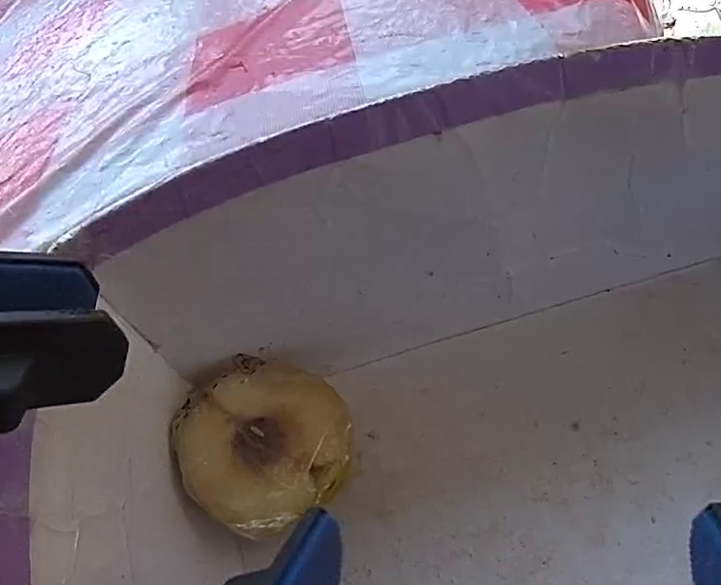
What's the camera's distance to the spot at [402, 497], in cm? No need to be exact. Roughly 21 centimetres from the viewpoint.
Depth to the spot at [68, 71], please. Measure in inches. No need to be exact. About 9 inches.
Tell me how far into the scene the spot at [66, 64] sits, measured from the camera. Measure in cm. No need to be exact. Looks like 24 centimetres.
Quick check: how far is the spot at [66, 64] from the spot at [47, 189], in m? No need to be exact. Around 0.09 metres.
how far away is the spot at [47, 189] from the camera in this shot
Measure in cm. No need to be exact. Maybe 18 centimetres.
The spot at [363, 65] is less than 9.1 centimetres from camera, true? no
